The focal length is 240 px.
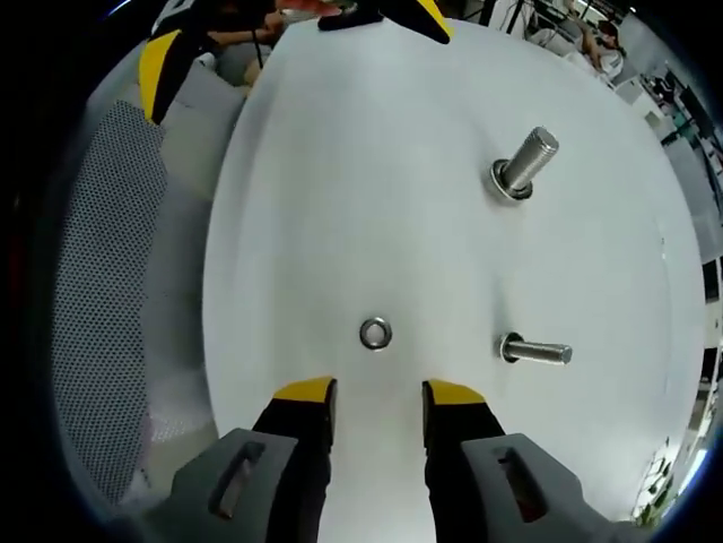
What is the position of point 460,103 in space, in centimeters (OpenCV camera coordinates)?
(8.7, -16.7, 17.5)

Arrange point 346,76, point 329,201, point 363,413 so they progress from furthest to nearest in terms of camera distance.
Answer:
point 346,76 > point 329,201 > point 363,413

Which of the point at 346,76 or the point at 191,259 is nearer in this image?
the point at 191,259

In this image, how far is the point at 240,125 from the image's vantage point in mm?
178

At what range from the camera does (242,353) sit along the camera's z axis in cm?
13.9

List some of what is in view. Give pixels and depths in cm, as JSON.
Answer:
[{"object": "small bolt", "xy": [537, 352], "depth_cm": 9.9}]

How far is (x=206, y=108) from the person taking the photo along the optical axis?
151mm

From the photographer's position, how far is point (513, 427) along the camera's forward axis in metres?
0.124

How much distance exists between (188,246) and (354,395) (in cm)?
17.7

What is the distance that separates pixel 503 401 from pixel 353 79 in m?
0.310

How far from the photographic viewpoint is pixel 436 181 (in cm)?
15.7

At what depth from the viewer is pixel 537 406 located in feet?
0.411

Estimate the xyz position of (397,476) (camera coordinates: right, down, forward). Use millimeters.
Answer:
(18, 136, 120)

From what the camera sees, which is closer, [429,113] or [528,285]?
[528,285]

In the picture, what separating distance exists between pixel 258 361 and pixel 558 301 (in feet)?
0.717

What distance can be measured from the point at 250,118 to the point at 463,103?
0.211 metres

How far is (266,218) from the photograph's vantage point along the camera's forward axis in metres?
0.156

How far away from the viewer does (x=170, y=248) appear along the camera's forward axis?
14.7 cm
